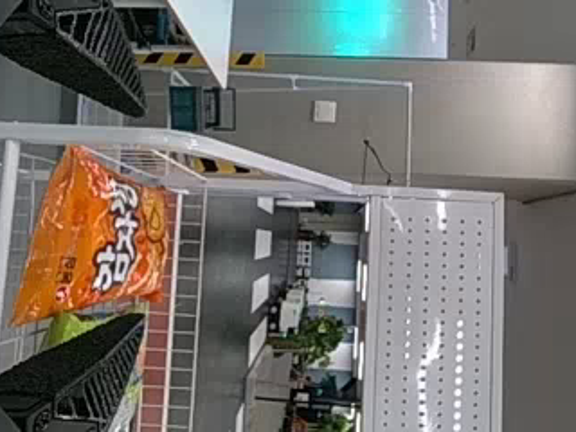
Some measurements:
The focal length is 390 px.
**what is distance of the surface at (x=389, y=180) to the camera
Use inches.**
Somewhere near 84.3in.

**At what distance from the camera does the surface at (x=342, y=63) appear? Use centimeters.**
It's roughly 229.5cm from the lens.

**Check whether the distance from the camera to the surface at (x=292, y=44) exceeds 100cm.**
yes

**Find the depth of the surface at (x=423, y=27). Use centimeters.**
Somewhere near 233.5cm.

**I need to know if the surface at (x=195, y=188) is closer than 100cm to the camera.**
yes

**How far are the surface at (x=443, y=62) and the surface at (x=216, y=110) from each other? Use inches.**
Looks like 53.1in.

